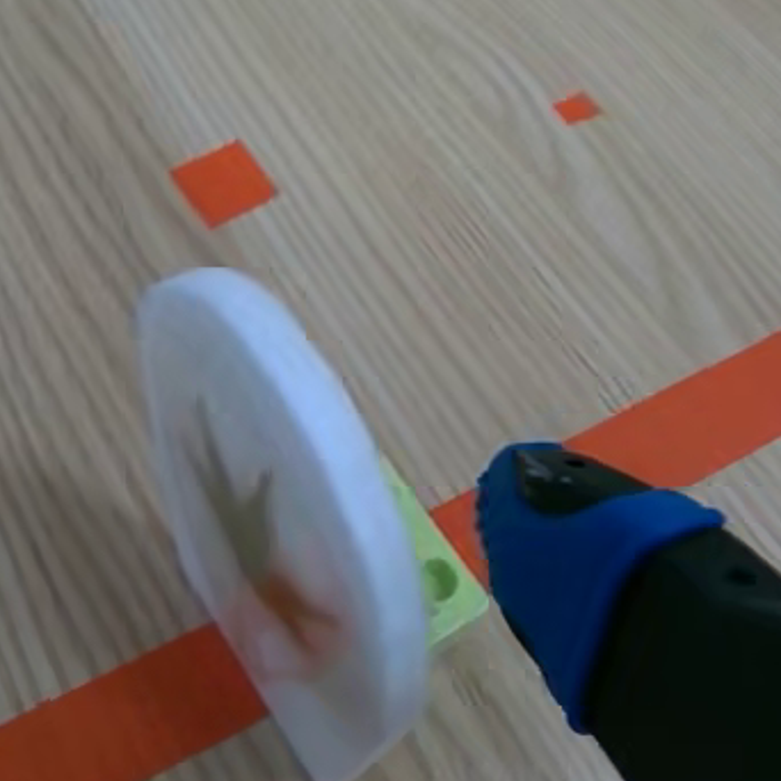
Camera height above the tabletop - 16 cm
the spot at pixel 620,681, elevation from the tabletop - 7 cm
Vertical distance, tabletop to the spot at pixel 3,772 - 0 cm
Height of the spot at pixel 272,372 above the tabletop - 9 cm
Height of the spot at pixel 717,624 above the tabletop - 9 cm
